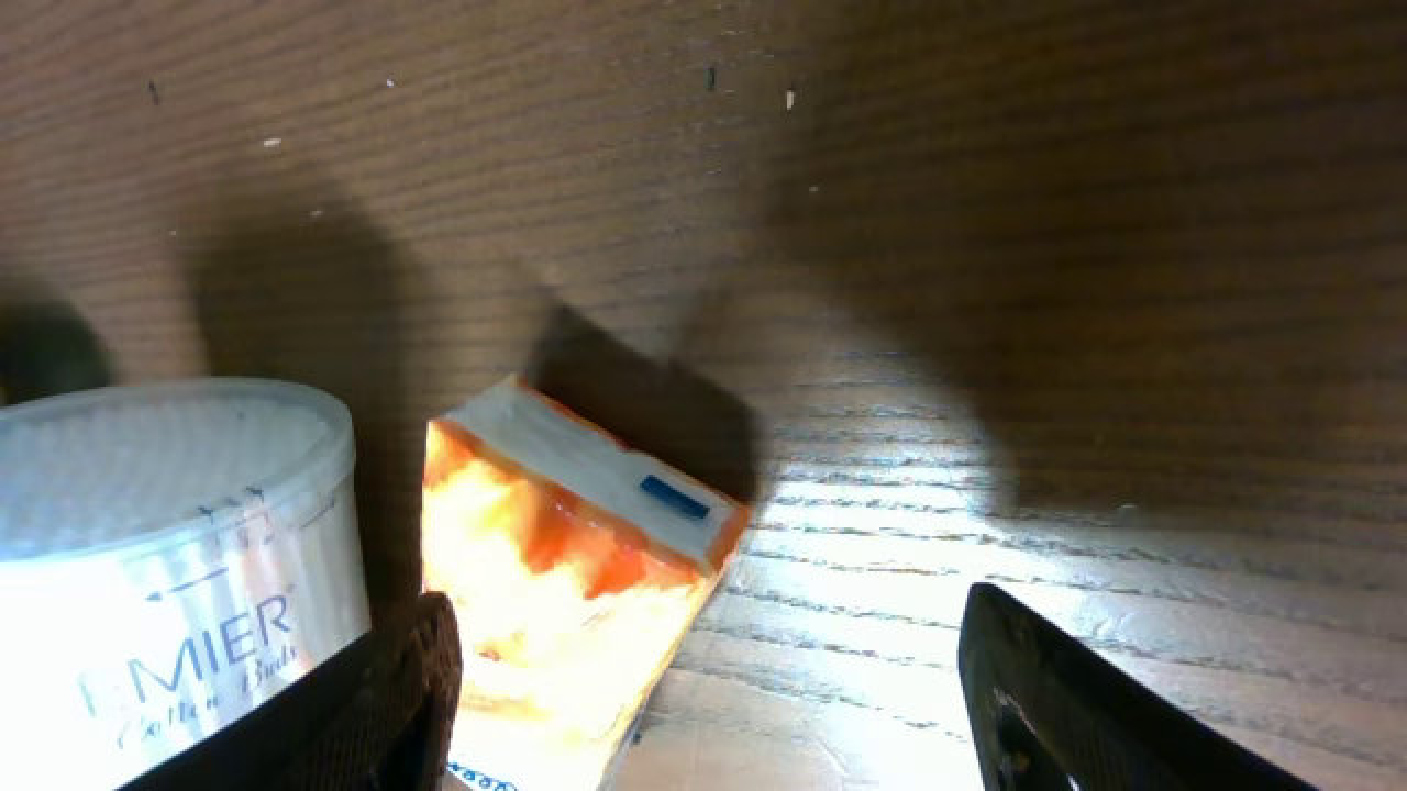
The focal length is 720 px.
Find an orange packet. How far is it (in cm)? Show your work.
Pixel: (559, 574)
Edge pixels: (421, 537), (663, 672)
Size in the image = sqrt((663 - 421)^2 + (672 - 537)^2) = 277 px
True size: about 4.5 cm
Depth = focal length * true size / size in the image = 720 * 4.5 / 277 = 11.7 cm
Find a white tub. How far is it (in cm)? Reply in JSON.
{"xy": [163, 548], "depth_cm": 10.8}
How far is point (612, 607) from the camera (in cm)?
10.8
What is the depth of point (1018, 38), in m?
0.092
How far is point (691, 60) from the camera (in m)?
0.110
